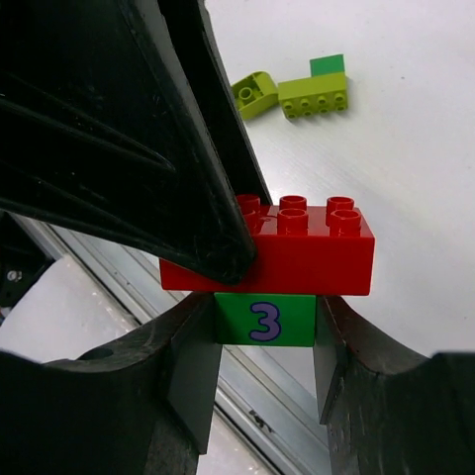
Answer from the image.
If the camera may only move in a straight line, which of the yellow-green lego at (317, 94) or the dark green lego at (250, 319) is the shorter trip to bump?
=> The dark green lego.
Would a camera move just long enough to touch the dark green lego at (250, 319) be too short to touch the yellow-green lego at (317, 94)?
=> Yes.
